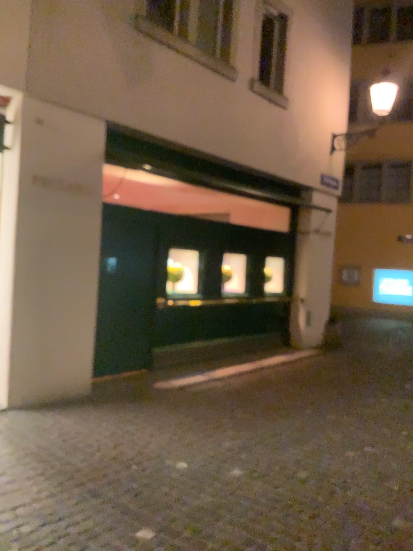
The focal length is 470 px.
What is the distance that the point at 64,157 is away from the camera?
491 cm

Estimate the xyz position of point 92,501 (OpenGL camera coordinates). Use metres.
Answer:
(-0.73, -1.50, -3.02)

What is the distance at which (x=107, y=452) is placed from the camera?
3.78m

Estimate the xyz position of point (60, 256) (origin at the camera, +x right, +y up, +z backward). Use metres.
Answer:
(-1.52, 0.14, -4.88)

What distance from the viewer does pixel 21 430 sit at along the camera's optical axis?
4.09m

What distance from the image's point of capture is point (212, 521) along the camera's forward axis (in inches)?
110

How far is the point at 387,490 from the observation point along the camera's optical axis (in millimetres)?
3305

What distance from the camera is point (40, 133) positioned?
15.9 ft

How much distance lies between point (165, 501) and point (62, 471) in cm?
88

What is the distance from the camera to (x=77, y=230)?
500 centimetres

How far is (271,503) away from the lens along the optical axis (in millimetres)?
3023

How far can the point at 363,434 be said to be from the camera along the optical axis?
14.2ft

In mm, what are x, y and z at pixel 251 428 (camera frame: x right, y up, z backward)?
(439, -1515, -4453)

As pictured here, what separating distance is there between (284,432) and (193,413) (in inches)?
38.6
